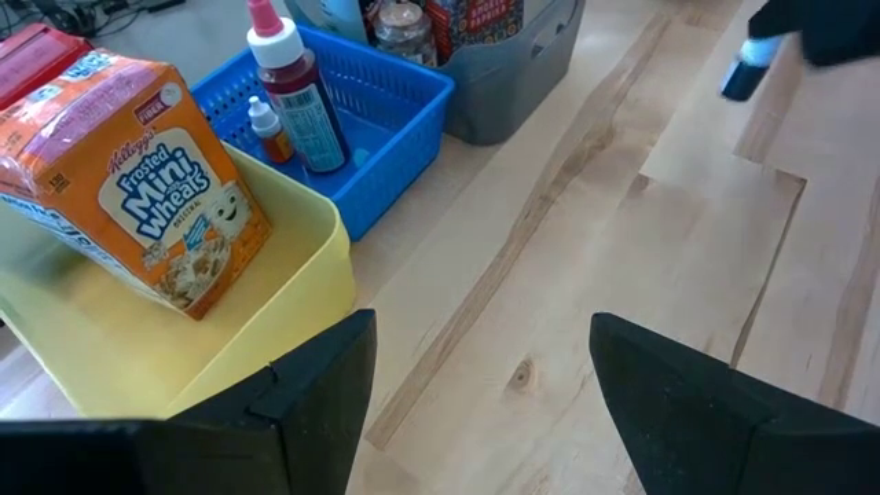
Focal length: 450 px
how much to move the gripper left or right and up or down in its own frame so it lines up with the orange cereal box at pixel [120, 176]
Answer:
left 5.7 inches and up 0.9 inches
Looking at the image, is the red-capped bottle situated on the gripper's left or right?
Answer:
left
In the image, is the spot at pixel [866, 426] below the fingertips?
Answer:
yes
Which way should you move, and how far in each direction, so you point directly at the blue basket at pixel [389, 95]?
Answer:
left 1.9 inches and up 2.0 inches
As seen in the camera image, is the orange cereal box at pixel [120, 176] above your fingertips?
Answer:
yes
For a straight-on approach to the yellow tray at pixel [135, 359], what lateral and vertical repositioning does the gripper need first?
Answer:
left 7.2 inches and down 3.4 inches
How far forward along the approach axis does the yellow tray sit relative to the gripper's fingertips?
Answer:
approx. 4.5 inches
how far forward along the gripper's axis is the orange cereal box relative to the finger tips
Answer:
approx. 3.4 inches
